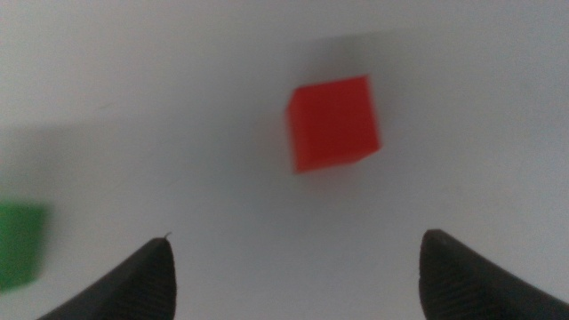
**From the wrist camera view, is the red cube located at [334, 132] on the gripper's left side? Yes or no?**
No.

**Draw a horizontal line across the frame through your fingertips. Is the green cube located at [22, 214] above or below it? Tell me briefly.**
The green cube located at [22, 214] appears above the fingertips in the frame.

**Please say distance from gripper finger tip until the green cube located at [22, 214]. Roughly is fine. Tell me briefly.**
241 mm.

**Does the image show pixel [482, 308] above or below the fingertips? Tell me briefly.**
In the image, pixel [482, 308] is below the fingertips.

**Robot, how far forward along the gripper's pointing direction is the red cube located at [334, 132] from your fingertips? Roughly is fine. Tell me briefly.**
Roughly 148 mm.

